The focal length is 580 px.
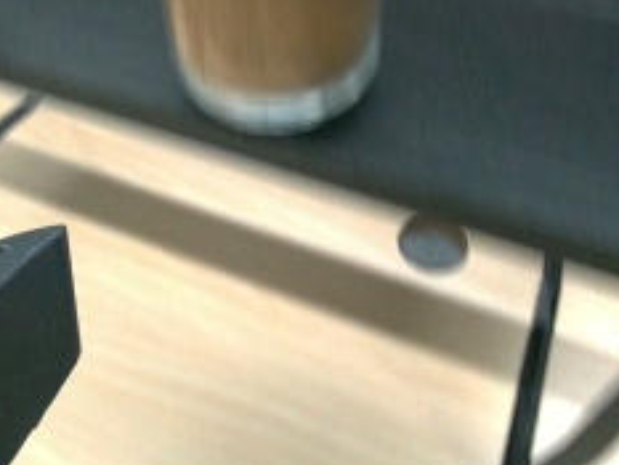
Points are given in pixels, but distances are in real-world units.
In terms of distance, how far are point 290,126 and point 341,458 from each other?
20.4 centimetres

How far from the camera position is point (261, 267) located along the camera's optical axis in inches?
15.04

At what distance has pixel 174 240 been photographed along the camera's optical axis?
396 mm

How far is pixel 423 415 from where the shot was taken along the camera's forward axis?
319 millimetres

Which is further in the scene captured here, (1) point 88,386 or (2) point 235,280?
(2) point 235,280

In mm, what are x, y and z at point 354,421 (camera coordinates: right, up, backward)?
(24, -101, -316)

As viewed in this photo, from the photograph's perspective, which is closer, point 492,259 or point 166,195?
point 492,259

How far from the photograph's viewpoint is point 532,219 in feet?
0.48

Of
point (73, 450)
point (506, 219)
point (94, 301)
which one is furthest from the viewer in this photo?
point (94, 301)

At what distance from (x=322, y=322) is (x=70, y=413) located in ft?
0.49

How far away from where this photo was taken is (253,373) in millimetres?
334

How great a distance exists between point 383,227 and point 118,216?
189 mm

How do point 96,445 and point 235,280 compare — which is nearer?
point 96,445

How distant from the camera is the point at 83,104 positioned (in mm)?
180

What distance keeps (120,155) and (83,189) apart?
4.3cm

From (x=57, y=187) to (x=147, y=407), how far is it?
7.70 inches

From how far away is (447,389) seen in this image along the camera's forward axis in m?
0.33

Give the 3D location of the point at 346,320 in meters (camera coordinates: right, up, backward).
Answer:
(0.023, -0.053, -0.356)

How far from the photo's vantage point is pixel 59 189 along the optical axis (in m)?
0.42

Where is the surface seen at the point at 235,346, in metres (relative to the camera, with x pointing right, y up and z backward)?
(-0.044, -0.067, -0.344)

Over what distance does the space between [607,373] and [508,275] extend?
7.9 centimetres

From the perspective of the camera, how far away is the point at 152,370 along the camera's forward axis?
0.33 m

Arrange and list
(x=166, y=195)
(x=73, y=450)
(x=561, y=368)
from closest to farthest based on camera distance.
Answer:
(x=73, y=450)
(x=561, y=368)
(x=166, y=195)
